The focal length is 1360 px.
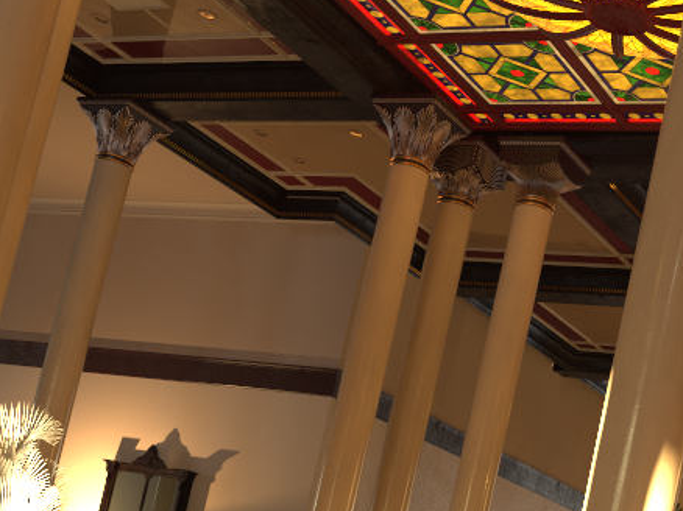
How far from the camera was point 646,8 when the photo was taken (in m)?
9.12

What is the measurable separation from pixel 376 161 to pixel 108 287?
5.37 metres

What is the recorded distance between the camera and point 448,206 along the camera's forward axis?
12854mm

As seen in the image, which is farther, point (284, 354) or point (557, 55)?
point (284, 354)

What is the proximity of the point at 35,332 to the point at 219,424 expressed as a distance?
3.51m

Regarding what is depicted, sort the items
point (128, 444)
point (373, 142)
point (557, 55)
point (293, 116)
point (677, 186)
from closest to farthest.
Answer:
point (677, 186), point (557, 55), point (293, 116), point (373, 142), point (128, 444)

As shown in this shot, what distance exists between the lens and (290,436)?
16.5m

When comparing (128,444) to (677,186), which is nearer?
(677,186)

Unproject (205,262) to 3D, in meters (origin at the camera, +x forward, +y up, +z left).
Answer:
(18.14, -0.14, 1.69)

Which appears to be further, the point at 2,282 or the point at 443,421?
the point at 443,421

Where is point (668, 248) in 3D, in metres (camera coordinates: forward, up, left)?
(5.12, 0.05, -1.22)

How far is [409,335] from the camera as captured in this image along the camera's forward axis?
1261cm

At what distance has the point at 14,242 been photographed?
874 centimetres

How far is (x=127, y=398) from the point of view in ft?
59.3

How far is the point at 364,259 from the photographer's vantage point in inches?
662

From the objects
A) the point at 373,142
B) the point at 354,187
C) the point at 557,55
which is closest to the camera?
the point at 557,55

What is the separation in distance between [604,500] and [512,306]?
23.8 feet

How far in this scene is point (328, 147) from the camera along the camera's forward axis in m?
15.0

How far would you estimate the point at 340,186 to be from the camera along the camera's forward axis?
16044mm

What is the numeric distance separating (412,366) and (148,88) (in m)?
3.86

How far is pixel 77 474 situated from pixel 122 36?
6.66 metres

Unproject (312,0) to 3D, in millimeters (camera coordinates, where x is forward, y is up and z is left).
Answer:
(11538, 1949, 209)

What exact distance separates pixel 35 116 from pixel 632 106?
5.25 metres
